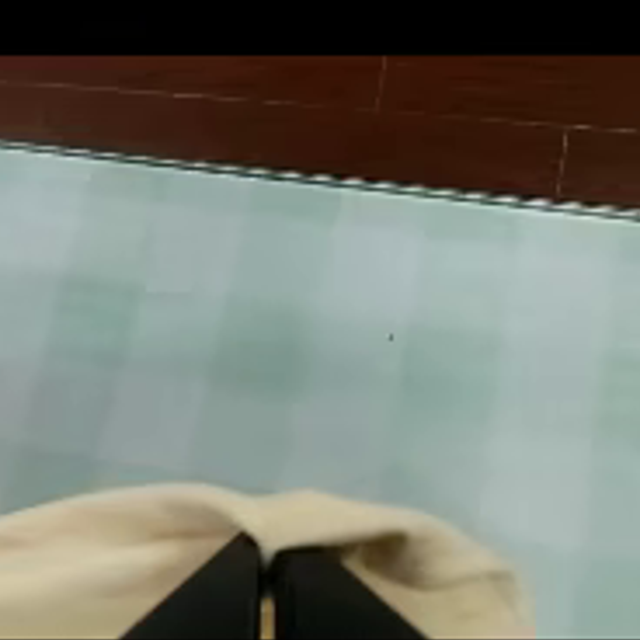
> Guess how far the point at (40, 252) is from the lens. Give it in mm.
365 mm
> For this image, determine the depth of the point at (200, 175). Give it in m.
0.372 m
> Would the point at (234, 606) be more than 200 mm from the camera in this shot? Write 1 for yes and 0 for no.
0
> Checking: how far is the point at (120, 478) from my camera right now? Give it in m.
0.329 m
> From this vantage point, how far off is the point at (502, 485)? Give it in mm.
314 mm
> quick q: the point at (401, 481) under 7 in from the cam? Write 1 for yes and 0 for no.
0
